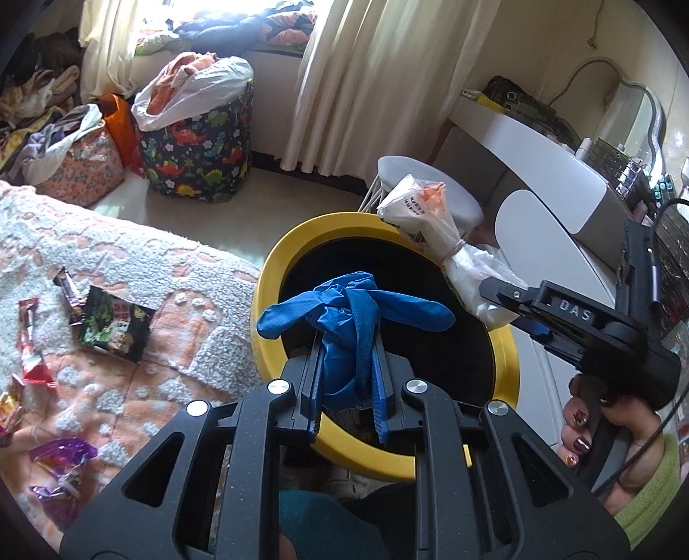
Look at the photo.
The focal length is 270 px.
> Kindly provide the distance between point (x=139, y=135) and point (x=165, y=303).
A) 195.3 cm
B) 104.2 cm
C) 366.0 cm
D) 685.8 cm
B)
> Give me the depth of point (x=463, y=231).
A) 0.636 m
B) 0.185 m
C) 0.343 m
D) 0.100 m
A)
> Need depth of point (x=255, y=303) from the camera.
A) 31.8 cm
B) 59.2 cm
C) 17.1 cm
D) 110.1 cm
C)
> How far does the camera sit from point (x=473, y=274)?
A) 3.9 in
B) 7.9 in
B)
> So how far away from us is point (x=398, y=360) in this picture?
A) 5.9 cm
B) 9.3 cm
B)
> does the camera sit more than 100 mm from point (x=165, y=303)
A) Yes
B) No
A)
